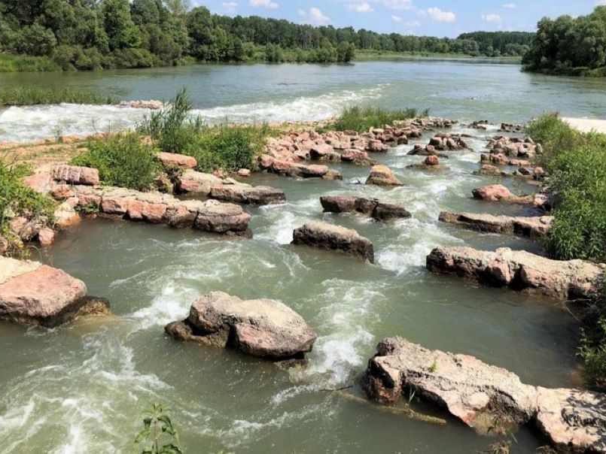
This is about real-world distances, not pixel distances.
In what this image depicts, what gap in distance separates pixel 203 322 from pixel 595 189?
36.2 feet

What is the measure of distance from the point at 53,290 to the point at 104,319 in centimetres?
98

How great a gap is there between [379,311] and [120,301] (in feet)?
16.1

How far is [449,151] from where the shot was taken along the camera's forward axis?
26592mm

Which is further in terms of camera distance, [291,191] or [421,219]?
[291,191]

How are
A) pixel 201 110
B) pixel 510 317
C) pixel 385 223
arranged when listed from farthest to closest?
pixel 201 110, pixel 385 223, pixel 510 317

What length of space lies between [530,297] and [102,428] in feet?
27.8

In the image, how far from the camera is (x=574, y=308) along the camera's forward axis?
10284 millimetres

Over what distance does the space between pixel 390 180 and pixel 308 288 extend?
953cm

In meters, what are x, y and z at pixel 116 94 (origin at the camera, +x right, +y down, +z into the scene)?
(-15.36, -10.93, 41.66)

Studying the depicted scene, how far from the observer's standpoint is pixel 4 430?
20.6 ft

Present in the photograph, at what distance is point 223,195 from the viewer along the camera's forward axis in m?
16.2

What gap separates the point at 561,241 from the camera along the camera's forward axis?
1190cm

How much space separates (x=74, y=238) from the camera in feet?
41.2

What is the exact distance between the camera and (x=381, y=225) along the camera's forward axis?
1457 centimetres

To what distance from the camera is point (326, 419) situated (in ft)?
22.5

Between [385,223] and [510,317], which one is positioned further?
[385,223]

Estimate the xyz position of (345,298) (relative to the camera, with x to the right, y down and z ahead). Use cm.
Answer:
(83, 141, 1018)

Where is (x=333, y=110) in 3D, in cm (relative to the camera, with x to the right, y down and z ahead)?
(235, -889, 3917)

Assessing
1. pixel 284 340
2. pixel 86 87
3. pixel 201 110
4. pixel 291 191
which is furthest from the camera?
pixel 86 87

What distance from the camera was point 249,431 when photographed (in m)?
6.56

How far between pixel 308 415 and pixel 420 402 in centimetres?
157
